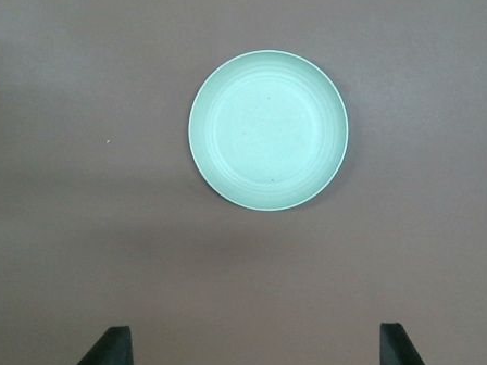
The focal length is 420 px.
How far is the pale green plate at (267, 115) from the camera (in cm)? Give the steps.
Actual size ≈ 22.5 cm
Edges: (268, 51), (268, 210)
Size in pixels = 210 − 51 = 159 px
Depth = focal length × actual size ÷ size in pixels = 420 × 22.5 ÷ 159 = 59.4 cm
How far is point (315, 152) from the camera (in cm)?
61.5
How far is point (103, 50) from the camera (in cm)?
60.7
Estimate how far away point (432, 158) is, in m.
0.618
